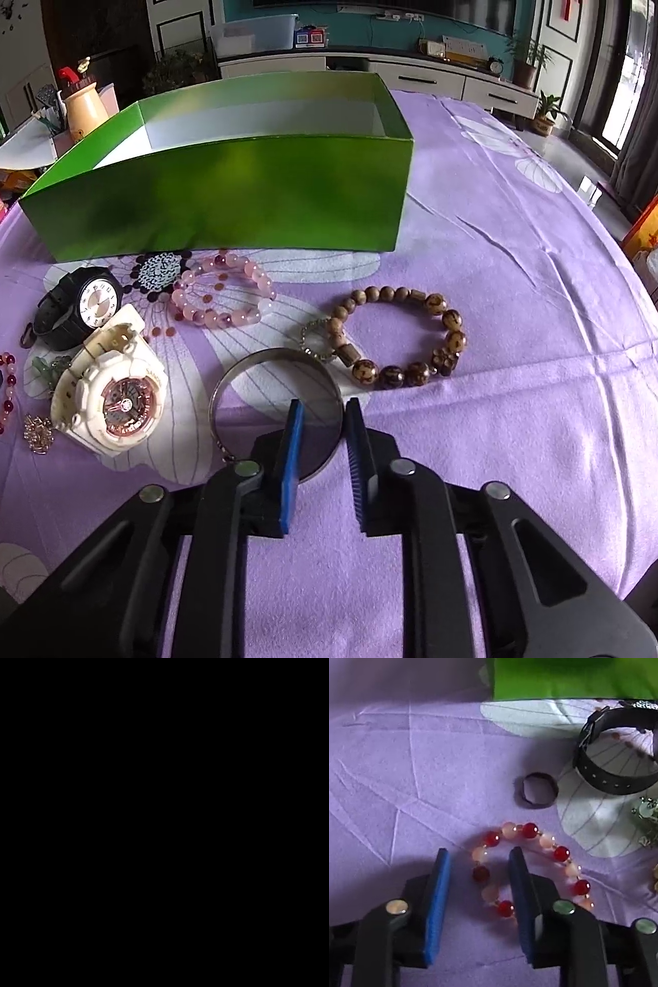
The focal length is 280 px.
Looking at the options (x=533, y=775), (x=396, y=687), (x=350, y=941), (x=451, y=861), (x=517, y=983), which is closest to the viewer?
(x=350, y=941)

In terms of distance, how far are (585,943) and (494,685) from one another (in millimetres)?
160

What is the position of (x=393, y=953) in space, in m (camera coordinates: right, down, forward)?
(-0.026, 0.036, 0.064)

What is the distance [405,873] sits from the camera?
130 mm

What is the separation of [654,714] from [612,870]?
105 mm

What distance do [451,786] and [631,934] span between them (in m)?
0.116

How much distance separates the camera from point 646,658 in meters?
0.146

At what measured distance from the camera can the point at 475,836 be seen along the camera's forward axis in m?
0.139

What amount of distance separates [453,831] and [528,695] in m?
0.109

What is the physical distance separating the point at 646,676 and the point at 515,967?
0.687 feet

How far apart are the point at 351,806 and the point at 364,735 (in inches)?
2.14

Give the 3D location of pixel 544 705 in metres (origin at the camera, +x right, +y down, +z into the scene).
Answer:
(0.037, -0.081, 0.179)

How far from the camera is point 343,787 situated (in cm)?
14.7

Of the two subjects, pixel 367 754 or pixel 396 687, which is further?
pixel 396 687

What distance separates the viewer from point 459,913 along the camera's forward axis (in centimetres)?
12.3

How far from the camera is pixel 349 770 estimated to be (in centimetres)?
15.2

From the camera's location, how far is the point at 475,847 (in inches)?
5.38

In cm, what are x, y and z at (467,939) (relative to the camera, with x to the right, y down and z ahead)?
(-1.1, 5.4, 11.9)

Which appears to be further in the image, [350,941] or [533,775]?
[533,775]

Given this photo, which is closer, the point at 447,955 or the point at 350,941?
the point at 350,941

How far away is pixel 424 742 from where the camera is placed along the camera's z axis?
0.161 metres

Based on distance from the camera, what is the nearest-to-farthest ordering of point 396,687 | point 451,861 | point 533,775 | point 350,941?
point 350,941 < point 451,861 < point 533,775 < point 396,687

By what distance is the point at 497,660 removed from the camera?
5.75 inches
